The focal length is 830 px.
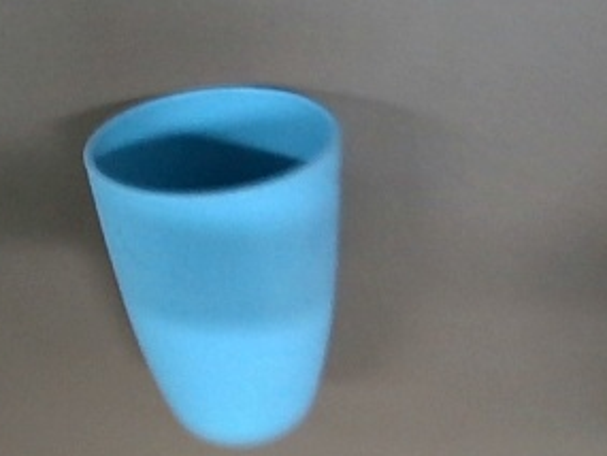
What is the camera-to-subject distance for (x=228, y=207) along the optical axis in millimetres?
241

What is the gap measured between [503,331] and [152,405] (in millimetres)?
141

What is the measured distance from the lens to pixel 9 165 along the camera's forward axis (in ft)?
0.94

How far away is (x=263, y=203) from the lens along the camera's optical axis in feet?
0.80

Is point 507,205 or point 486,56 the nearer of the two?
point 486,56

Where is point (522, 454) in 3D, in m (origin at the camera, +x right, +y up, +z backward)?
(0.089, -0.092, -0.353)

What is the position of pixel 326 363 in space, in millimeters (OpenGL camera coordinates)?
(8, -53, -328)

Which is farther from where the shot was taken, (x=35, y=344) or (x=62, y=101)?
(x=35, y=344)

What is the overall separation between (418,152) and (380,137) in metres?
0.01

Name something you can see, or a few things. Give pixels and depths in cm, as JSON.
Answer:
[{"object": "cup", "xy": [220, 280], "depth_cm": 25.4}]

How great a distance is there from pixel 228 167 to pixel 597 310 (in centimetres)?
14.8

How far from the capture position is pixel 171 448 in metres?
0.35

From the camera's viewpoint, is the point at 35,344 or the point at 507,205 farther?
the point at 35,344

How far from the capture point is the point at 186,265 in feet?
0.82

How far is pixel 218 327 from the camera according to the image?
10.38 inches

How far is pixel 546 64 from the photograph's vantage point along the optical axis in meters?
0.28

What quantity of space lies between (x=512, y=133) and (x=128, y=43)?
5.23 inches

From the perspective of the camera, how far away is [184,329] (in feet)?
0.87
